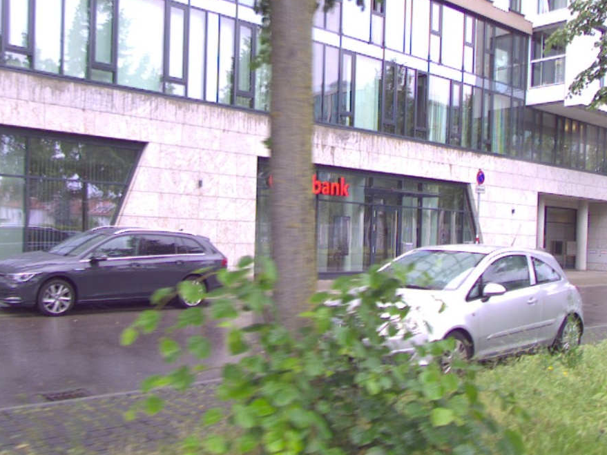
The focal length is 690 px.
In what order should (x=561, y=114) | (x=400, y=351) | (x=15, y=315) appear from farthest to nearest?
1. (x=561, y=114)
2. (x=15, y=315)
3. (x=400, y=351)

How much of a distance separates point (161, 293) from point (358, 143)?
1970 centimetres

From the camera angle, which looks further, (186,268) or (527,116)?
(527,116)

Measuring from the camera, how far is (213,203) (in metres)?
18.6

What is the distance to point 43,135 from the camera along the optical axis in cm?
1573

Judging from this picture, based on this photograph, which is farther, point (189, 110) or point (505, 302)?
point (189, 110)

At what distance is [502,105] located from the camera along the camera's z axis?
98.4ft

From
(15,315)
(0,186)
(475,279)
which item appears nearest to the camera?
(475,279)

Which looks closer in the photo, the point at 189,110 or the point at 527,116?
the point at 189,110

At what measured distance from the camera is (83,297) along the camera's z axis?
38.4 ft

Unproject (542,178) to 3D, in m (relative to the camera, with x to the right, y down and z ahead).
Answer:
(10.17, -2.00, 29.59)

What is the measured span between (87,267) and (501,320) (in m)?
7.20

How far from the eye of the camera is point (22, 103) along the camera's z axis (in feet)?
49.9

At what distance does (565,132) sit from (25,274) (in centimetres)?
2638

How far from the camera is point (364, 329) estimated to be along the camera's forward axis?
7196 millimetres

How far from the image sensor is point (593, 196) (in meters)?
33.1

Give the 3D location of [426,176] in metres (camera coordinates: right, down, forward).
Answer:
(4.41, -1.75, 24.83)

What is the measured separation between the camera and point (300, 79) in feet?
11.3

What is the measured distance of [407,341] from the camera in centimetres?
684

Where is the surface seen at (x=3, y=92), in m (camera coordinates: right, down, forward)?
(-6.58, -2.84, 14.96)

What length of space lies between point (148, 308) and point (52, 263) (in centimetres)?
934

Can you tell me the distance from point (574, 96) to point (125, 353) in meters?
25.3

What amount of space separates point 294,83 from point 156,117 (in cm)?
1465
